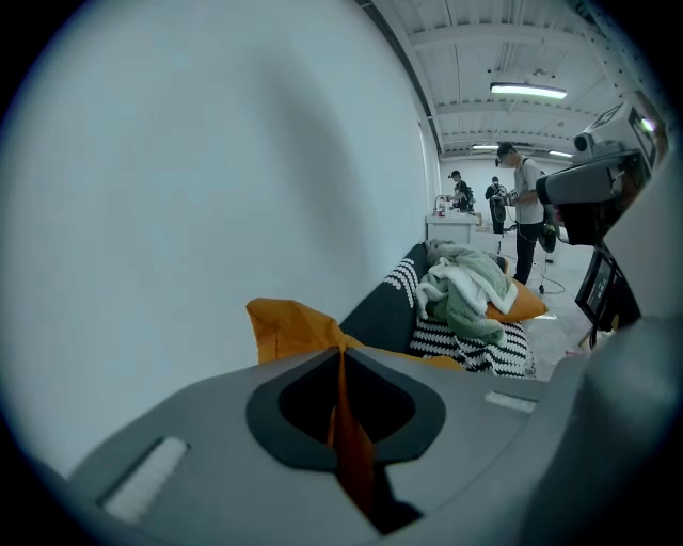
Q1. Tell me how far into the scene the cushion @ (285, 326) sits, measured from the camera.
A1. 0.122 m

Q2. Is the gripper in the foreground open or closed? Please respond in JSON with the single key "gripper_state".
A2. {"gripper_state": "closed"}

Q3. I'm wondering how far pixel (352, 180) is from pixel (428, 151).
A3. 3.337 m

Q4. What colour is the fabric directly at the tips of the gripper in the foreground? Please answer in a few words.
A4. Orange.

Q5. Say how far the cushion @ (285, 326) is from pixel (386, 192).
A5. 0.641 m

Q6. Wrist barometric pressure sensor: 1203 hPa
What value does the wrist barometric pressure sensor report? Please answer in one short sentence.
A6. The wrist barometric pressure sensor reports 1203 hPa.

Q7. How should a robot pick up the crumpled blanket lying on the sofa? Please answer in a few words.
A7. Gently grasp a loose fold.

